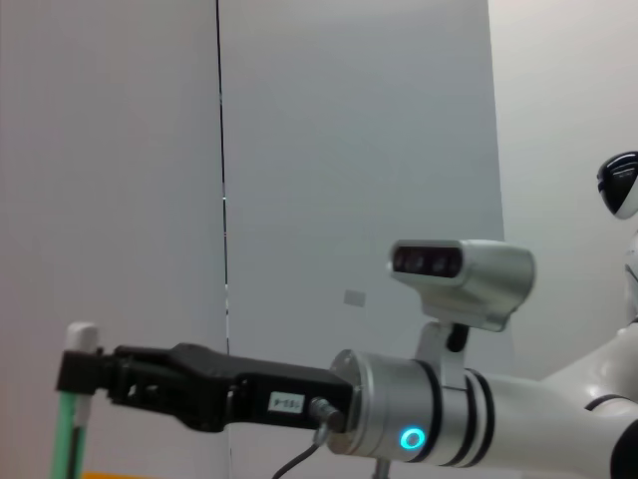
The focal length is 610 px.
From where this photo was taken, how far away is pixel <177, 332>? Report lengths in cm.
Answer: 78.6 cm
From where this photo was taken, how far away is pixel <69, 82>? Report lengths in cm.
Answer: 63.4 cm
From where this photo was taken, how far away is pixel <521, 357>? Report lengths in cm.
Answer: 252.8 cm
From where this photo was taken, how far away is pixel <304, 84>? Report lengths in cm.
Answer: 89.7 cm
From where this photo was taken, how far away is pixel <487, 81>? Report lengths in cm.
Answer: 81.7 cm
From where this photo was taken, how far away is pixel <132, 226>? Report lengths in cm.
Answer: 71.4 cm
